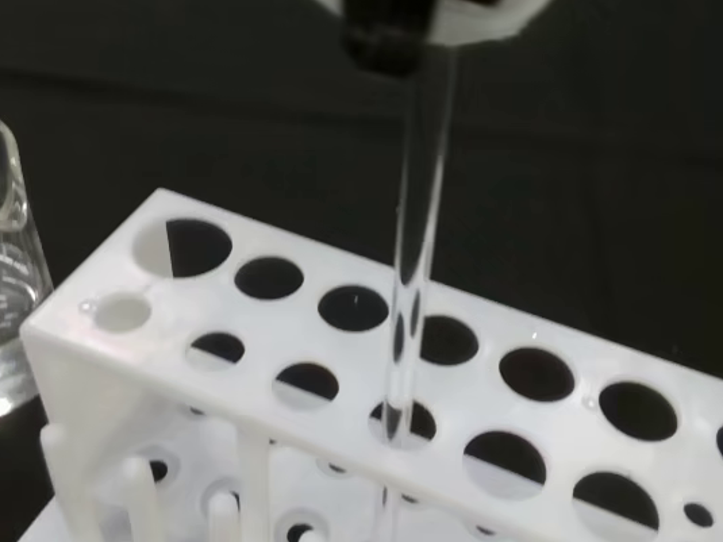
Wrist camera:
the point at [345, 358]-to-point at [483, 273] depth gap: 15 centimeters
the point at [400, 410] distance from lens: 20 centimeters
sensor-to-point at [269, 400] distance: 22 centimeters
the point at [523, 431] range from camera: 22 centimeters
depth reading for the point at [700, 395]: 23 centimeters
the point at [461, 506] observed depth: 20 centimeters
3D distance between the point at [700, 395] and the point at [523, 431]: 5 centimeters
